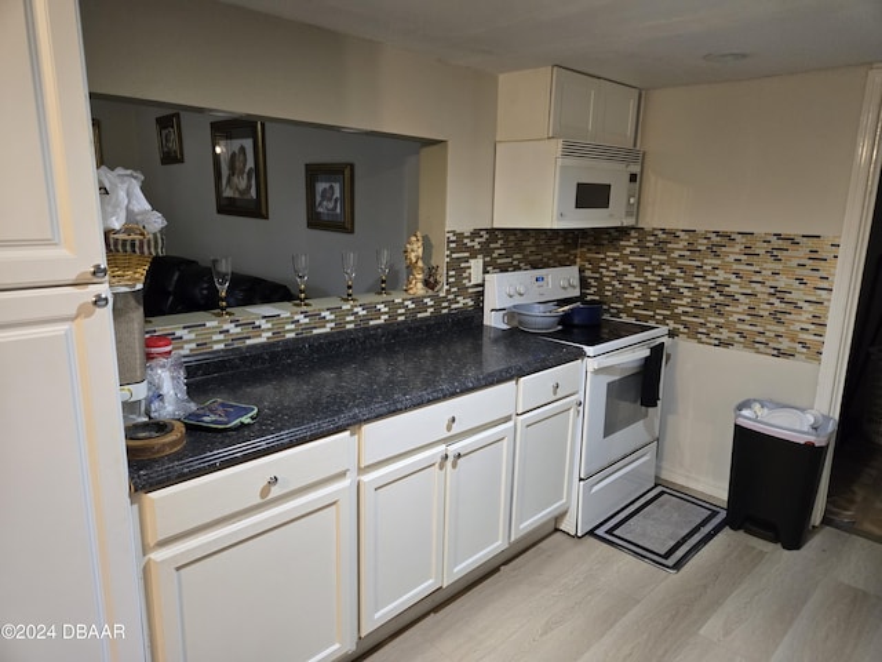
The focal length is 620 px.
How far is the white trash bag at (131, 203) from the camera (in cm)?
151.7
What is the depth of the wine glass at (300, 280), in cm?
245.9
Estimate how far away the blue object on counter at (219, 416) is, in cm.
167.5
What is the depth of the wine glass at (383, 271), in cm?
271.5
